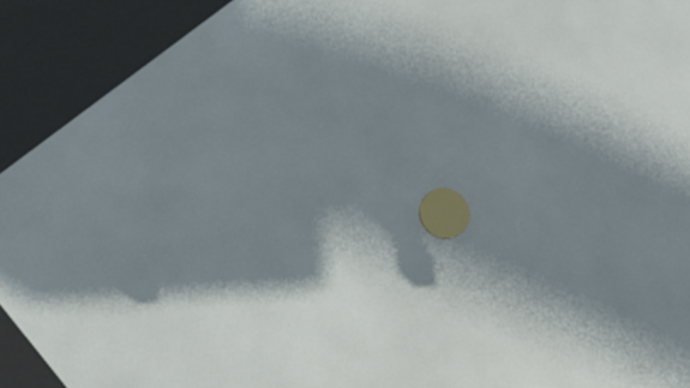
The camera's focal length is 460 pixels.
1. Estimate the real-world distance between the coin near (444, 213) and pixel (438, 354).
5.9cm.
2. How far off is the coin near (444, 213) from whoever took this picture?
19.9cm.
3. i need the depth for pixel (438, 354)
18.8cm.
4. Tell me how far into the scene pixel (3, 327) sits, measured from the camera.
17.6cm.
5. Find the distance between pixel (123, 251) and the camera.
18.5cm.
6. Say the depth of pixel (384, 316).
18.9cm.
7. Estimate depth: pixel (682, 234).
20.9cm.
